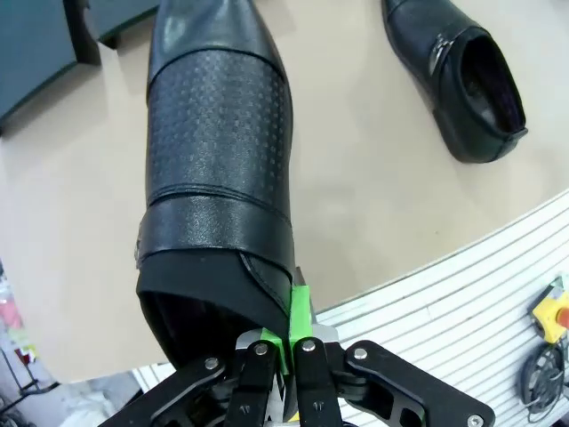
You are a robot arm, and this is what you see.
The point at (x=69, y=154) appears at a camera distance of 0.350 m.
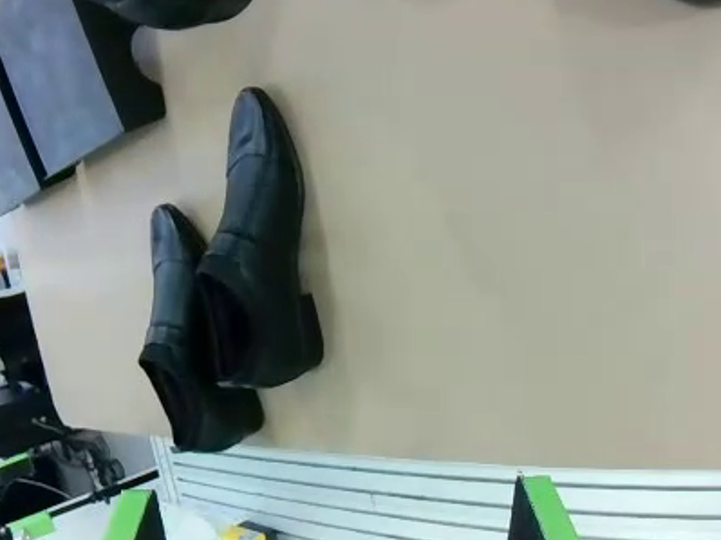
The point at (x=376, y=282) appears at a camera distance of 0.559 m.
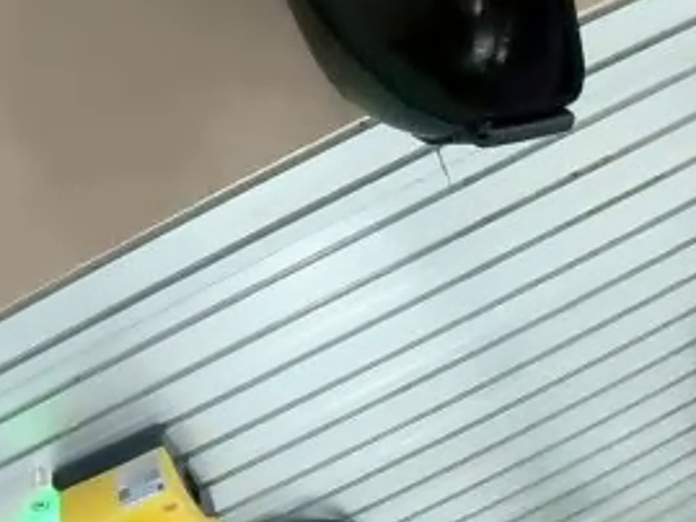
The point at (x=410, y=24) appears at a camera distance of 0.219 m.
